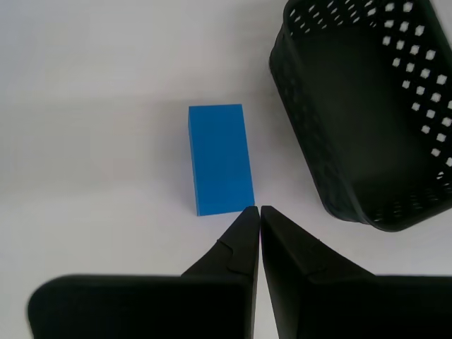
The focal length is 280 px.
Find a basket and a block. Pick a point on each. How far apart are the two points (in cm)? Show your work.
Basket: pixel (361, 67), depth ≈ 27.8 cm
Block: pixel (220, 159), depth ≈ 20.2 cm
Gap in the image plane ≈ 17.1 cm
Depth gap = 27.8 - 20.2 = 7.6 cm
Total distance = sqrt(gap in the image plane^2 + depth gap^2) = sqrt(17.1^2 + 7.6^2) = 18.7 cm
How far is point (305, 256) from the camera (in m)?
0.064
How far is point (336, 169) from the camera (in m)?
0.205
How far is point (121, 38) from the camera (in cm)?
24.7
